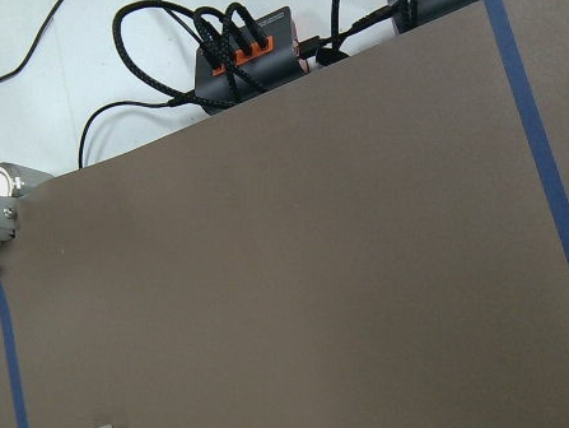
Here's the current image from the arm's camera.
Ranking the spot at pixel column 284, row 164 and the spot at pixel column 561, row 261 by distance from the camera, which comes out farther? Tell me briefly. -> The spot at pixel column 284, row 164 sits farther back.
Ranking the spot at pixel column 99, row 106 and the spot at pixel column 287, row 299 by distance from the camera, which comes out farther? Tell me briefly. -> The spot at pixel column 99, row 106 sits farther back.
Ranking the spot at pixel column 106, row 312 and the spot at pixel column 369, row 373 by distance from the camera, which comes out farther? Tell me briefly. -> The spot at pixel column 106, row 312 sits farther back.
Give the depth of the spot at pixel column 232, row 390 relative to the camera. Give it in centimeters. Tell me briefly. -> Looks like 38 cm.
